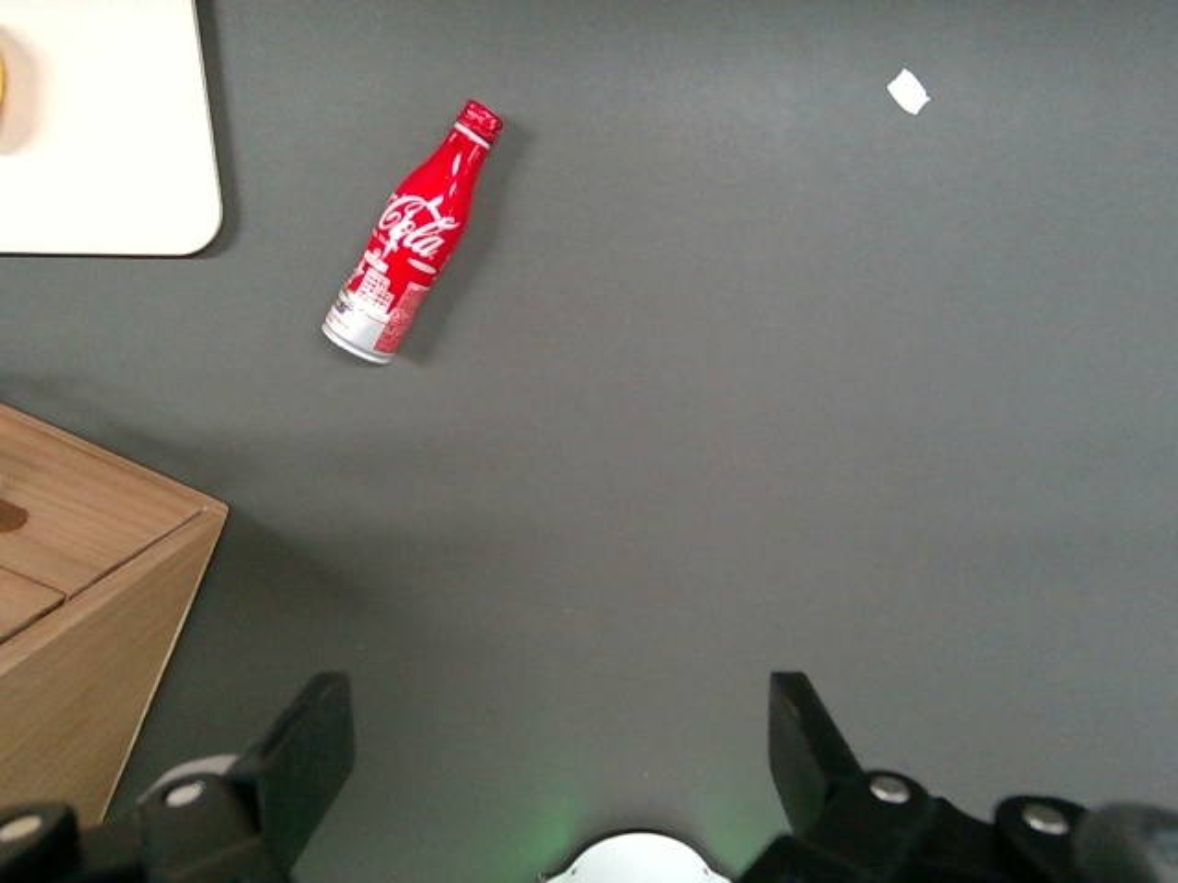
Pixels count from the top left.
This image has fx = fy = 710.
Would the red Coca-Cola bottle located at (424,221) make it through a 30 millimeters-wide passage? nope
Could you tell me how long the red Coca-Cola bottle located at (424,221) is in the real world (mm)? Lengthwise, the red Coca-Cola bottle located at (424,221) comes in at around 186 millimeters.
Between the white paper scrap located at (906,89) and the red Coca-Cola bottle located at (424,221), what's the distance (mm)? Straight-line distance, the white paper scrap located at (906,89) to the red Coca-Cola bottle located at (424,221): 351 millimeters.
